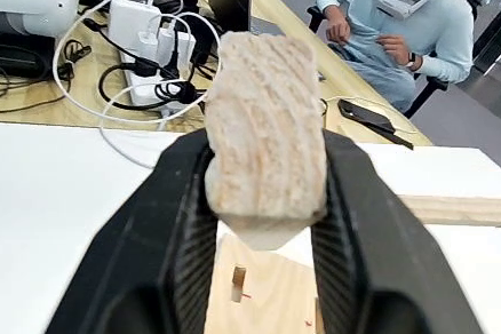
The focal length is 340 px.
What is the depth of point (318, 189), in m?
0.069
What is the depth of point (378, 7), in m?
1.379
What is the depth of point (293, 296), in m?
0.364
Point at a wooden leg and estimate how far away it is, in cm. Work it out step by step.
Pixel: (262, 129)
Endpoints: (210, 141), (324, 139)
Size in the image = sqrt((324 - 210)^2 + (141 - 139)^2) = 114 px
Actual size: about 2.4 cm
Depth = focal length * actual size / size in the image = 340 * 2.4 / 114 = 7.2 cm
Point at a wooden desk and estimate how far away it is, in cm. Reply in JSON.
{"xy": [6, 116], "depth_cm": 42.4}
